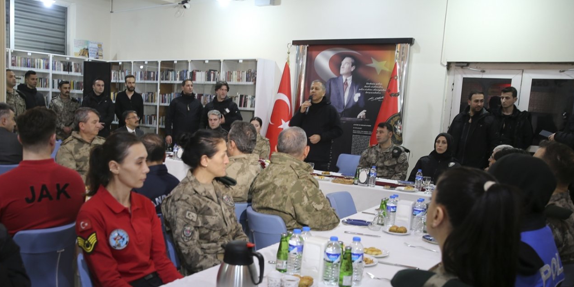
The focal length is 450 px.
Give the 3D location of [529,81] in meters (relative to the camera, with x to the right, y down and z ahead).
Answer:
(3.55, -0.90, 6.58)

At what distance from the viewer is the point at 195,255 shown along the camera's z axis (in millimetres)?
2390

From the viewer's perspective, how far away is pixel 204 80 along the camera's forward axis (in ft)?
29.8

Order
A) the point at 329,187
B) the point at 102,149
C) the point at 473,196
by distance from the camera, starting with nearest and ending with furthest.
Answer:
the point at 473,196
the point at 102,149
the point at 329,187

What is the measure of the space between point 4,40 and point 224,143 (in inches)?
169

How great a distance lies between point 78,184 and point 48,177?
190mm

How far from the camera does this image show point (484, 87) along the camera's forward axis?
6.90 meters

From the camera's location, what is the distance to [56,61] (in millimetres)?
9808

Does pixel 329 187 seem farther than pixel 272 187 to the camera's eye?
Yes

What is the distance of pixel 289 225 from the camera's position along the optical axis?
296 cm

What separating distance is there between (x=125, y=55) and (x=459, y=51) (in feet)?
24.5

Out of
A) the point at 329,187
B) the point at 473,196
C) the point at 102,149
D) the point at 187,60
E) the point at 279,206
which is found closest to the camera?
the point at 473,196

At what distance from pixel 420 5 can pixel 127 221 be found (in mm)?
6304

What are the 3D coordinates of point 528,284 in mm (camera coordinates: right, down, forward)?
(1050, 614, 1953)

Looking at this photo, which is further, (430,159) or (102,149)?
(430,159)

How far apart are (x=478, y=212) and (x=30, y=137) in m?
2.53

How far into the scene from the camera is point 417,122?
730cm

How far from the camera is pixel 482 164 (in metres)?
6.22

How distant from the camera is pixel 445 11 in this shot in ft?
22.8

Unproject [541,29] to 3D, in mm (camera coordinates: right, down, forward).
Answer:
(3600, -1618, 6381)

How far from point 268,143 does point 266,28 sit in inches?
115

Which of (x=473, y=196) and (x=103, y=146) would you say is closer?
(x=473, y=196)

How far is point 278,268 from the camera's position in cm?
211
